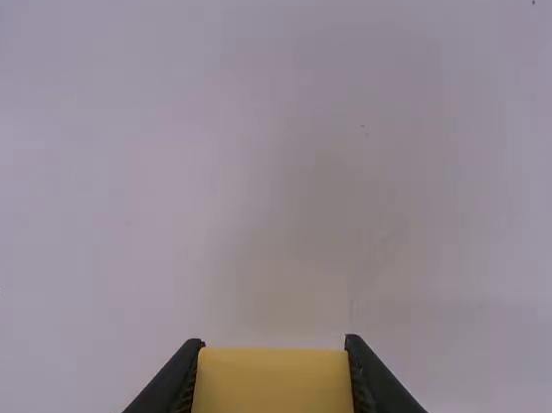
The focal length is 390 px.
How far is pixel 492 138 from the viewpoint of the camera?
0.446 ft

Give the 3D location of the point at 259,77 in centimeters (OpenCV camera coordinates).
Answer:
(-0.6, -4.5, 13.7)

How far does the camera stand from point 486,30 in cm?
13.3

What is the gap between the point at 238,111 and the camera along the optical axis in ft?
0.45

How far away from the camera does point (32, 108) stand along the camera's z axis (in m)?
0.14

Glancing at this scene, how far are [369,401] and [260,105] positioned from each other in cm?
10.2

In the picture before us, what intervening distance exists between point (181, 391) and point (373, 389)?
0.111ft

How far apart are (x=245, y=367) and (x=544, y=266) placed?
0.388 feet

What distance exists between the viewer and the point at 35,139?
142mm

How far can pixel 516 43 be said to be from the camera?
0.13 meters

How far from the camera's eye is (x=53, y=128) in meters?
0.14

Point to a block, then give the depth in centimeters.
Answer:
(274, 401), 7.5 centimeters

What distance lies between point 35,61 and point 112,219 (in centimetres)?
6.4

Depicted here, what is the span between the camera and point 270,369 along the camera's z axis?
80 millimetres

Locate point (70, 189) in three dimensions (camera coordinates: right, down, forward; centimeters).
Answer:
(-7.7, -0.6, 14.3)
